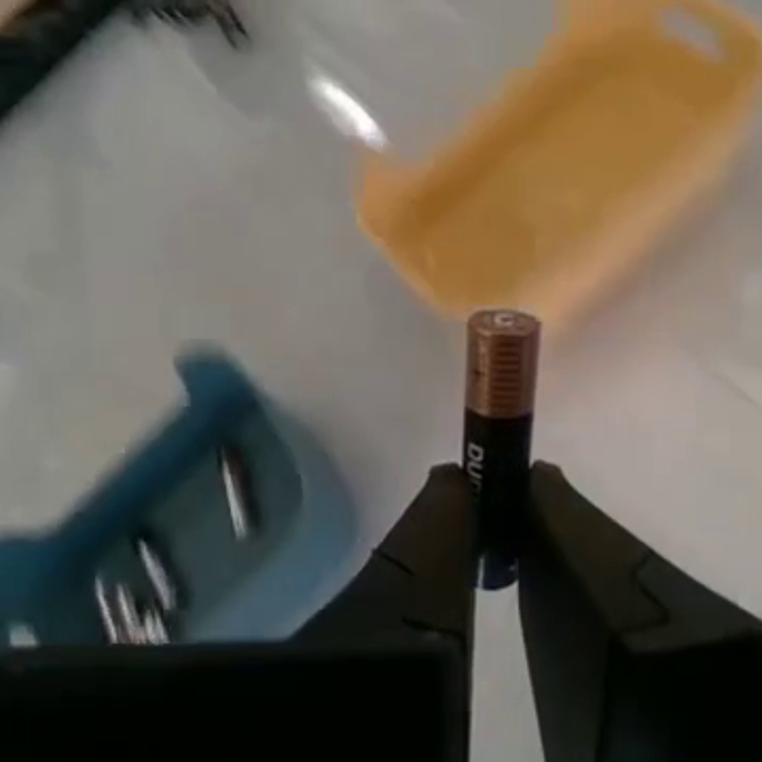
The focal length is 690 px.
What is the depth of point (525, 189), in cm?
32.2
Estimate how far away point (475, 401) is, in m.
0.098
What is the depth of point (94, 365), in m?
0.395
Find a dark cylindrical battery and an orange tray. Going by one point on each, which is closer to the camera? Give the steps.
Dark cylindrical battery: pixel (502, 329), depth ≈ 9.4 cm
Orange tray: pixel (515, 223), depth ≈ 31.8 cm
Depths: 9.4 < 31.8
Closer: dark cylindrical battery
